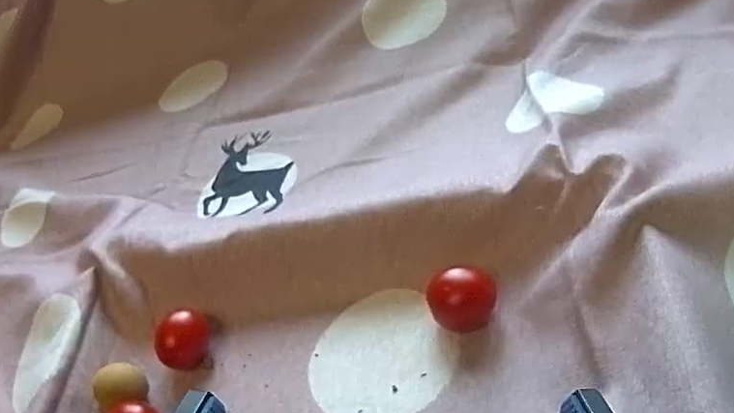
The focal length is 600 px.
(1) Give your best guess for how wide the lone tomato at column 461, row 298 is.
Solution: Approximately 2.9 cm
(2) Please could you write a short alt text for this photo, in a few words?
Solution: Cherry tomatoes on a rumpled spotted cloth
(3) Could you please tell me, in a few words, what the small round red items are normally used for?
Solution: Eating, such as in salads
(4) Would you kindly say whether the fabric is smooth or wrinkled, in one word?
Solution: Wrinkled
